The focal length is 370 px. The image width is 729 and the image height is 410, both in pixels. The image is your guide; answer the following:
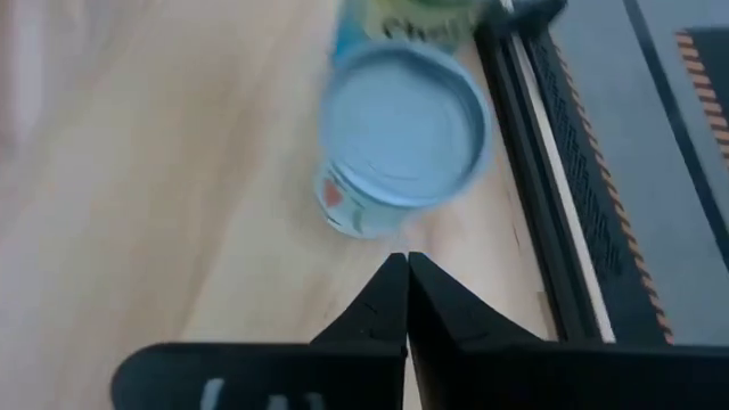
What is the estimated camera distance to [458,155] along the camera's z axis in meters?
0.12

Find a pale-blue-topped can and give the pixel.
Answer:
[401, 129]

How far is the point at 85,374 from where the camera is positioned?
154mm

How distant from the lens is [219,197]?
182mm

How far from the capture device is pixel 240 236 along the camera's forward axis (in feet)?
0.59

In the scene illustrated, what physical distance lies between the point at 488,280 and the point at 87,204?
227 mm

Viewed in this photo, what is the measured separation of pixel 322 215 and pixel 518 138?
5.84 inches

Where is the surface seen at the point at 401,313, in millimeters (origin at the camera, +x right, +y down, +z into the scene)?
(6, 19, 68)

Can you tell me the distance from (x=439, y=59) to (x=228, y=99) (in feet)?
0.41

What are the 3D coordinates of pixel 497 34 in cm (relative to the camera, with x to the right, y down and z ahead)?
(9.7, -13.1, 27.6)

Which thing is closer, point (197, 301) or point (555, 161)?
point (197, 301)

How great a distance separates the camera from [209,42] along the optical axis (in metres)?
0.20

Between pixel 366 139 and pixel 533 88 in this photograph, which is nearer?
pixel 366 139

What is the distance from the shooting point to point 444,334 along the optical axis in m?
0.07

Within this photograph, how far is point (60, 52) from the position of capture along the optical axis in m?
0.23

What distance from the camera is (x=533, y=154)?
25.0 centimetres

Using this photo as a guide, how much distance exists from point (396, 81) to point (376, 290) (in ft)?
0.23
